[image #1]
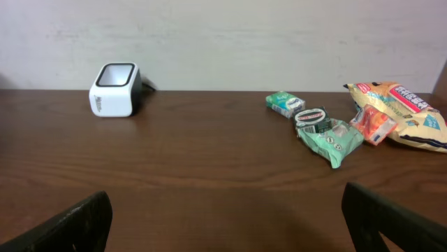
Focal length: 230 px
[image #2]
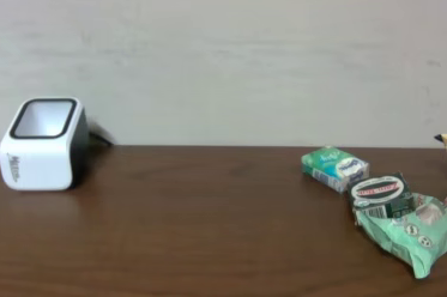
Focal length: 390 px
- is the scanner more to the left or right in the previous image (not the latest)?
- left
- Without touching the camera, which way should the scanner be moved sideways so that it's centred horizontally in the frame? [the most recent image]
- right
